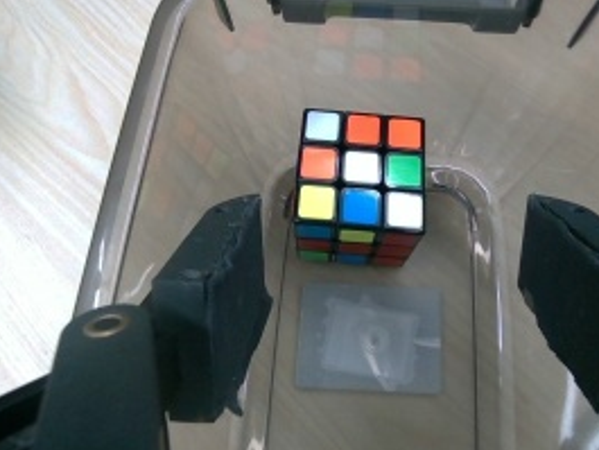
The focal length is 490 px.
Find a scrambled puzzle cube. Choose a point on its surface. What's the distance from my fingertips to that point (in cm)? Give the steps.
Where the fingertips would meet: pixel (388, 225), depth ~ 11.2 cm
Scrambled puzzle cube: pixel (358, 202), depth ~ 20.6 cm
Ahead = object depth - fingertip depth = 20.6 - 11.2 = 9.4 cm
Right of the fingertips ~ -0.5 cm
Down from the fingertips ~ -0.4 cm
Distance = sqrt(ahead**2 + right**2 + down**2) = sqrt(9.4**2 + (-0.5)**2 + (-0.4)**2) = 9.4 cm
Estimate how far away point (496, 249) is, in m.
0.26
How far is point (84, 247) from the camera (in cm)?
26.4
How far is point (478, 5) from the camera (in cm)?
18.0
